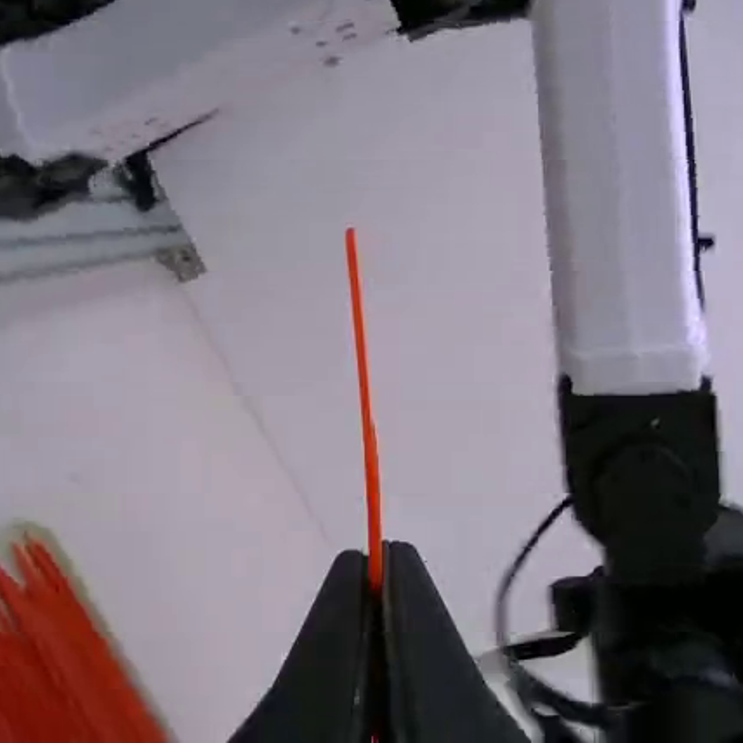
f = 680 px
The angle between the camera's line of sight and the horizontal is 14°.
